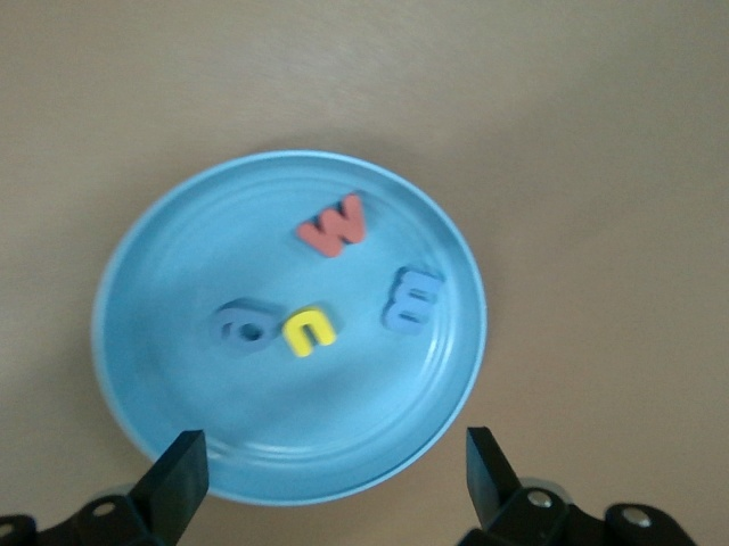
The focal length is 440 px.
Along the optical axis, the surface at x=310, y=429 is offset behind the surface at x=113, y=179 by 4.9 cm.
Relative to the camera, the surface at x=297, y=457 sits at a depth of 26.3 cm.
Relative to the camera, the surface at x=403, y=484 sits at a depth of 29.3 cm.
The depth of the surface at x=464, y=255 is 22.9 cm.
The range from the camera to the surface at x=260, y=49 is 21.0 cm.
